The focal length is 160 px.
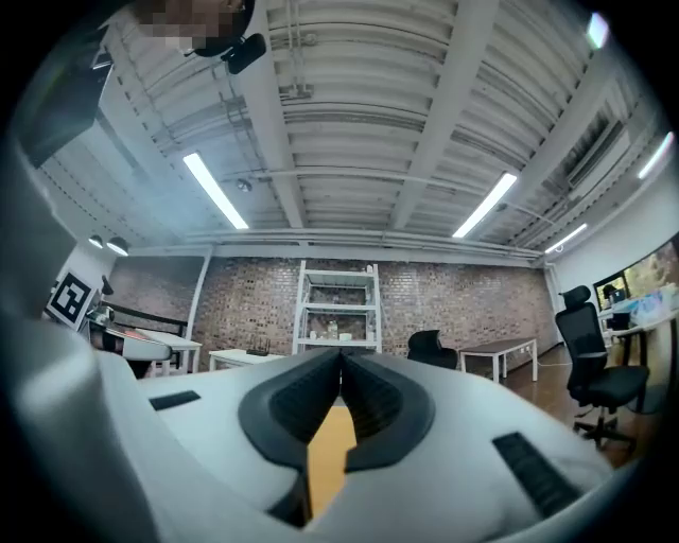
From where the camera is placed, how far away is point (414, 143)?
132.2 centimetres

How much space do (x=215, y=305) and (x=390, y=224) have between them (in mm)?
3304

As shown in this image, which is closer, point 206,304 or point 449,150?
point 449,150

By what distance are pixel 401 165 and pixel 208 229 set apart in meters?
3.643

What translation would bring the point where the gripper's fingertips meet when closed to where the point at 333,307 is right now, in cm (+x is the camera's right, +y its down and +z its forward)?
(-5.7, 36.4, 165.3)

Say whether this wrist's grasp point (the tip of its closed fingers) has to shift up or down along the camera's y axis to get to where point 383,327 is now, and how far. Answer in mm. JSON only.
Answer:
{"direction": "down", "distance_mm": 810}

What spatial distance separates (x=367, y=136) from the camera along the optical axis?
51.84 inches

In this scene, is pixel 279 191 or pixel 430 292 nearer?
pixel 279 191

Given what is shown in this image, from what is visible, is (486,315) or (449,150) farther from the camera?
(486,315)

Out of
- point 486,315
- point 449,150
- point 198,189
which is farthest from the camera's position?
point 486,315

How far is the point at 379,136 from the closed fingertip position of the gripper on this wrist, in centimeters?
187.1

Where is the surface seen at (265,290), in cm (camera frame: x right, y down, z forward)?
(-121.8, 33.9, 251.8)

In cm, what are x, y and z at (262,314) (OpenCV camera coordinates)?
(-121.4, 71.0, 235.8)

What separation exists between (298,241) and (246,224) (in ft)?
2.920

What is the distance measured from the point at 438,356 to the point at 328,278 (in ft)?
5.086

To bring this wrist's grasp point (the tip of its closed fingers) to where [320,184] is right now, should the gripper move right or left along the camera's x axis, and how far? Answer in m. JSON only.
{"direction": "left", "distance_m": 0.231}

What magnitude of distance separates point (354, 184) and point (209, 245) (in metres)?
3.114

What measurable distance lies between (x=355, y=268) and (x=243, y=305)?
198.0cm

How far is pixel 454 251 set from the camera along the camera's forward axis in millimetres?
2635

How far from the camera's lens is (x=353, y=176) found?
179.9 cm

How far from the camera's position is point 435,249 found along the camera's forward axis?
2576 mm

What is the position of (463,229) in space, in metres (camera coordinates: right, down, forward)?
(1.595, -0.517, 1.748)

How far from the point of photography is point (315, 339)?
165.7cm

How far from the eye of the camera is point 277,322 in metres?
2.304

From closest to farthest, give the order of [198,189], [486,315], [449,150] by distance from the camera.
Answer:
[449,150]
[198,189]
[486,315]

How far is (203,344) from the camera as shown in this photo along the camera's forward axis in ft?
7.030

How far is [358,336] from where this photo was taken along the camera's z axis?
223.8 centimetres
